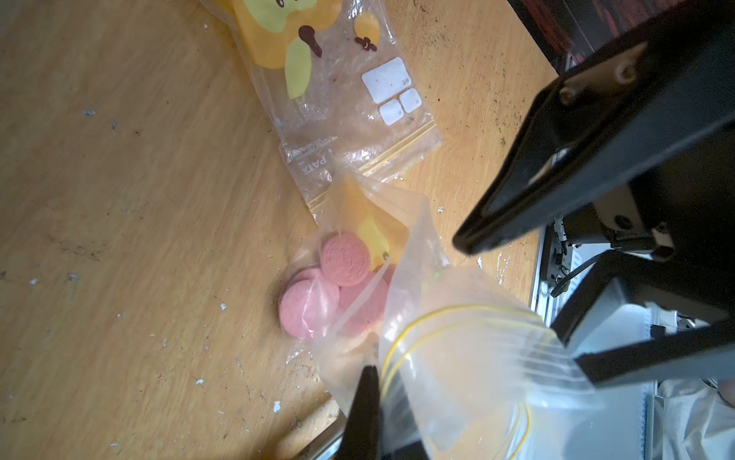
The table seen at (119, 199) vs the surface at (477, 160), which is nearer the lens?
The table seen at (119, 199).

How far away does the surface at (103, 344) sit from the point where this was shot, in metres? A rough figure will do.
0.15 m.

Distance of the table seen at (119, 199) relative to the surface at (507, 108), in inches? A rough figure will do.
18 in.

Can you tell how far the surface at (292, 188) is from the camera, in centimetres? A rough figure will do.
21 cm.

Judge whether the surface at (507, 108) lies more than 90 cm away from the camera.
No.

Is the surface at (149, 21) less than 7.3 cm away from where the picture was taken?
No.

